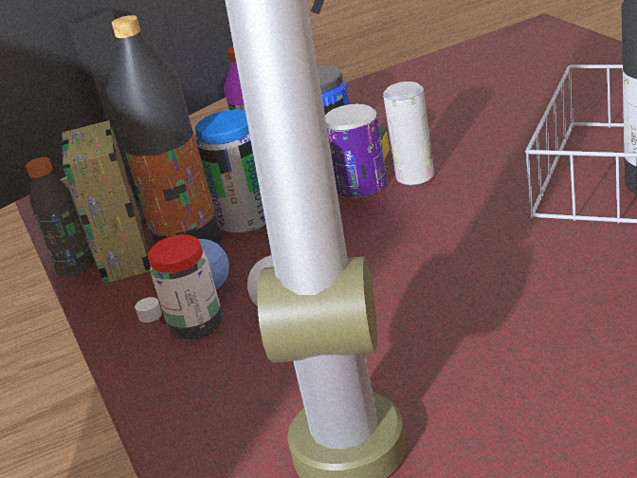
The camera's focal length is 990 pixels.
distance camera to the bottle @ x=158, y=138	1.2 metres
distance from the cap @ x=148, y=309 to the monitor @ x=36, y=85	0.4 metres
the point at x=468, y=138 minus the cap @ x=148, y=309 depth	0.3 metres
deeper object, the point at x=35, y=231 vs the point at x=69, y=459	The point at x=69, y=459
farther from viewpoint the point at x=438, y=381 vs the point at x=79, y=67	The point at x=79, y=67
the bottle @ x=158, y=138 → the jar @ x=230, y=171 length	0.1 metres
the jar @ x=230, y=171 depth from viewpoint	1.3 metres
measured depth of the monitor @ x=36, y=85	1.3 metres
